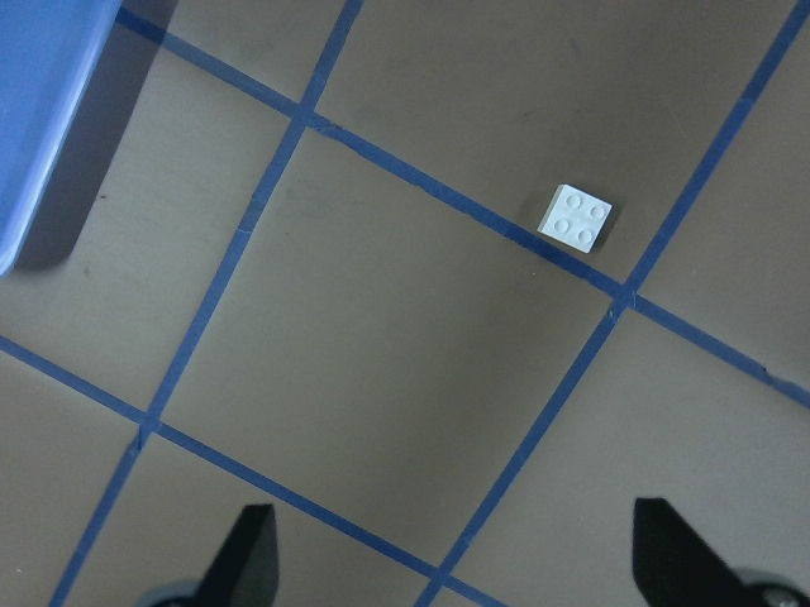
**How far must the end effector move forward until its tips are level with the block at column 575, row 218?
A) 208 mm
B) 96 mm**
A

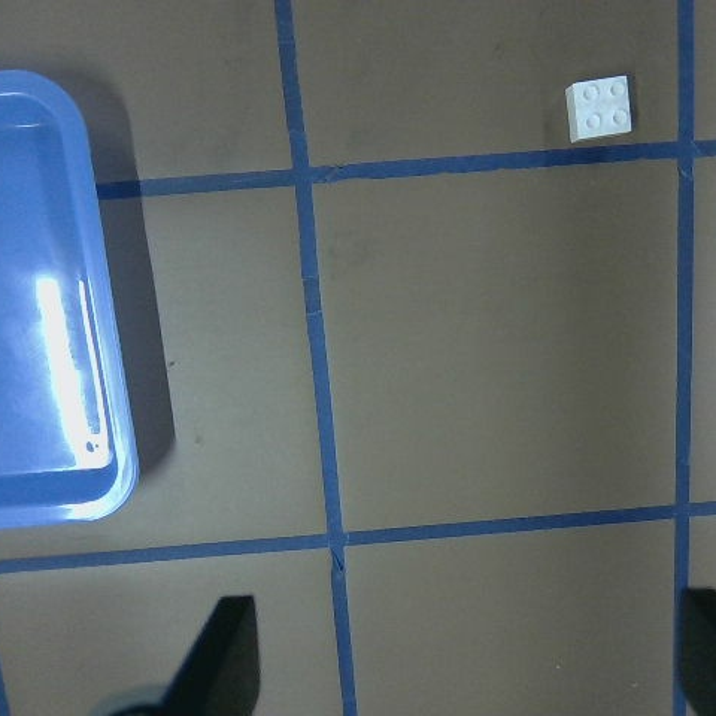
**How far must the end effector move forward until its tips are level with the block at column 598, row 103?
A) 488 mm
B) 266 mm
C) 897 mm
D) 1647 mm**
B

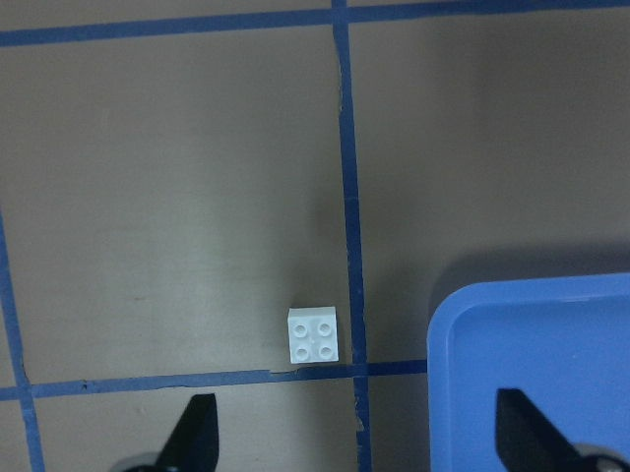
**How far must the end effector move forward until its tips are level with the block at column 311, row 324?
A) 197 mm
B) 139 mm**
B

